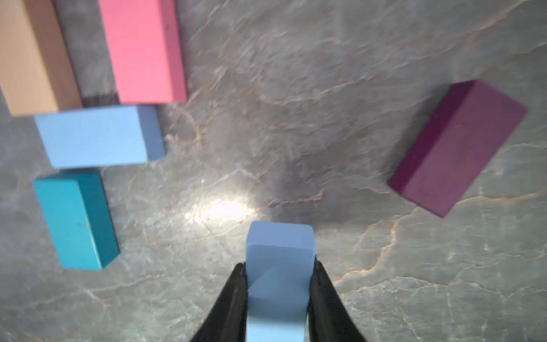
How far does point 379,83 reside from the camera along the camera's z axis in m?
0.10

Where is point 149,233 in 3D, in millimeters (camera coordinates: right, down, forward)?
(-88, 44, 136)

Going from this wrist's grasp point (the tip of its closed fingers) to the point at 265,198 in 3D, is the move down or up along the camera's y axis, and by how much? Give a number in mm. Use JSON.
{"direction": "up", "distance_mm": 32}

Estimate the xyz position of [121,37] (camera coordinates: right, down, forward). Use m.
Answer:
(-0.073, -0.058, 0.092)

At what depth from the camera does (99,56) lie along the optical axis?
0.11 m

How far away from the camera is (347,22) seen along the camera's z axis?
96mm

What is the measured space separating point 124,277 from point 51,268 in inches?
2.37

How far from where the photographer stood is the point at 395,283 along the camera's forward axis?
13.1 cm

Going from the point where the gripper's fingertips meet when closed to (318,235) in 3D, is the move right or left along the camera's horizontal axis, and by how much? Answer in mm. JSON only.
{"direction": "right", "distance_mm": 28}

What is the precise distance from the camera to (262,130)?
0.11 m

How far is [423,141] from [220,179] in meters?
0.12

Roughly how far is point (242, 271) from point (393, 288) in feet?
0.37

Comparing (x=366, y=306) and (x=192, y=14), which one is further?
(x=366, y=306)

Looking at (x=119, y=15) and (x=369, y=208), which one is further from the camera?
(x=369, y=208)

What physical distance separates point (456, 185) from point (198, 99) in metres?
0.14

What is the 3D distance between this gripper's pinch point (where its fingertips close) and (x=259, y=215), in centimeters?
3.9

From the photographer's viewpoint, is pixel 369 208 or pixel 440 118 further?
pixel 369 208

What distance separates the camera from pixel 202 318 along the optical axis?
0.15m

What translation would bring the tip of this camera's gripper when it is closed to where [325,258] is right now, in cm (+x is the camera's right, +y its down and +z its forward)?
(3.4, 0.7, 3.5)

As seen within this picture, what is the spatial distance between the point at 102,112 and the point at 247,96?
0.252 ft

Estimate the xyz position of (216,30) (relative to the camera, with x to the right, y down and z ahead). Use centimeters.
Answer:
(-3.0, -6.7, 10.1)

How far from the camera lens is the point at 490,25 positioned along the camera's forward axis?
0.303 feet

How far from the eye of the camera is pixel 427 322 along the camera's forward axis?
0.14 metres

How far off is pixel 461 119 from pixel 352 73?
55mm

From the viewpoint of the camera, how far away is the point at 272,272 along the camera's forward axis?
0.257 feet
